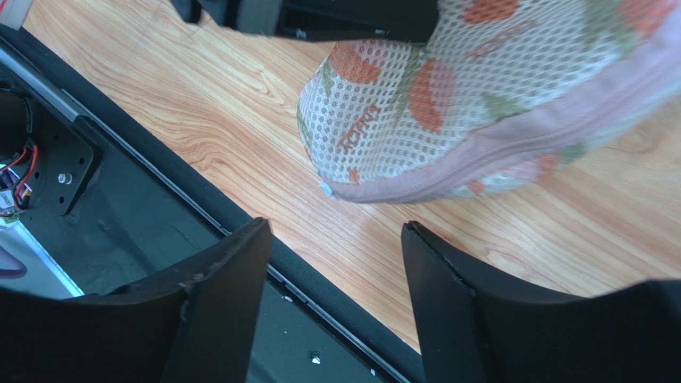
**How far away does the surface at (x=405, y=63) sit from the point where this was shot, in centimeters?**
13.8 cm.

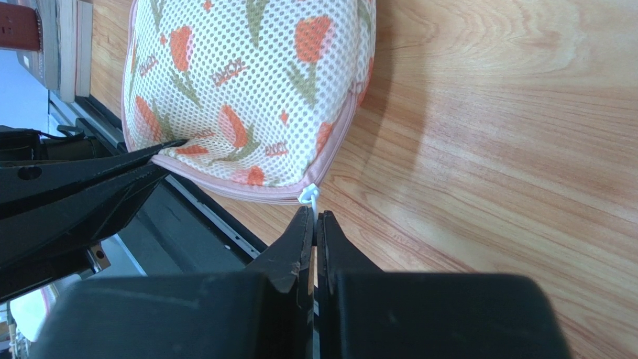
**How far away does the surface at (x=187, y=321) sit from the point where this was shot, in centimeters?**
3.1 cm.

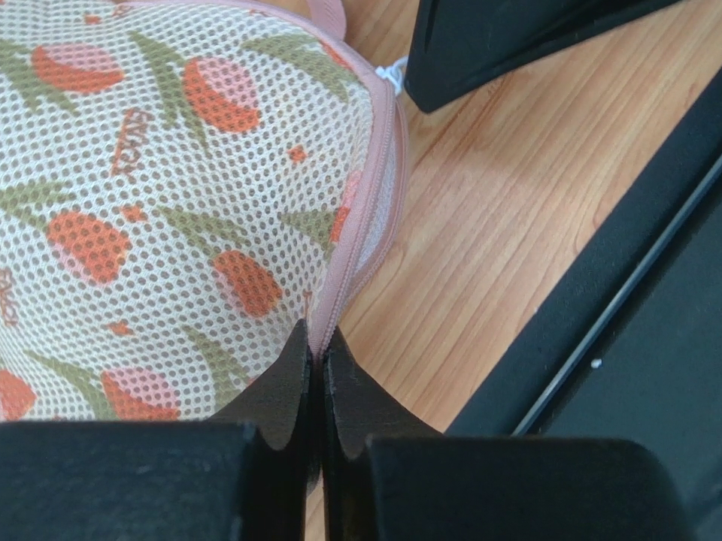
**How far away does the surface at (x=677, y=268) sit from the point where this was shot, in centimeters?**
18.5 cm.

